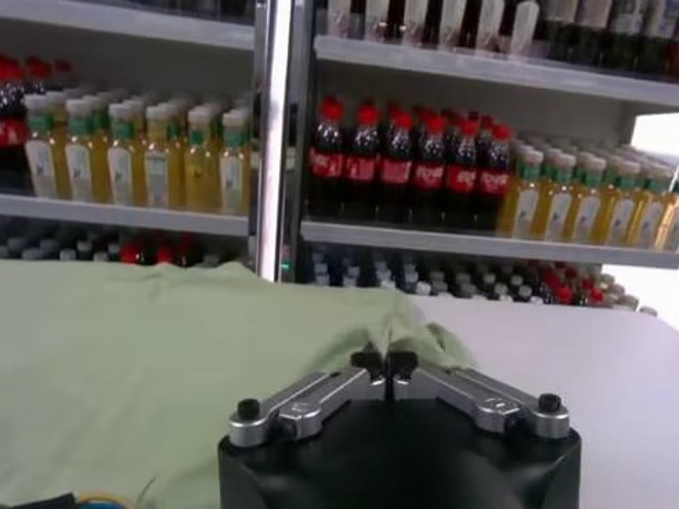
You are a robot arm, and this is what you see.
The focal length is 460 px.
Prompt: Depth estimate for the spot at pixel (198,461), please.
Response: 264 mm

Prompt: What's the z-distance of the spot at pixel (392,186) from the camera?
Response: 945 mm

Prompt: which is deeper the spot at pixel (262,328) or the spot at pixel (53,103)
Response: The spot at pixel (53,103)

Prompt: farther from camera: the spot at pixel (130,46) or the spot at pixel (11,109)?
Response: The spot at pixel (130,46)

